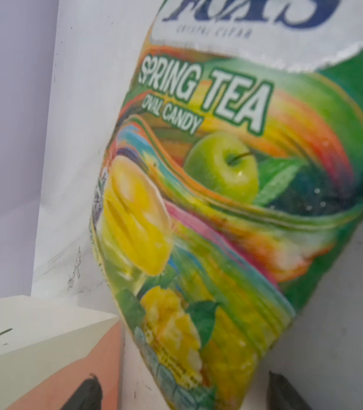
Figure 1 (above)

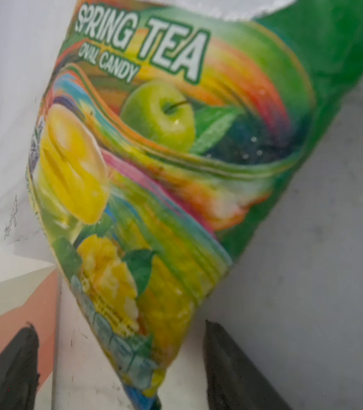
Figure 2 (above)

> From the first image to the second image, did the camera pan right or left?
Right.
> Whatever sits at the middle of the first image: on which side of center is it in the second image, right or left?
Left.
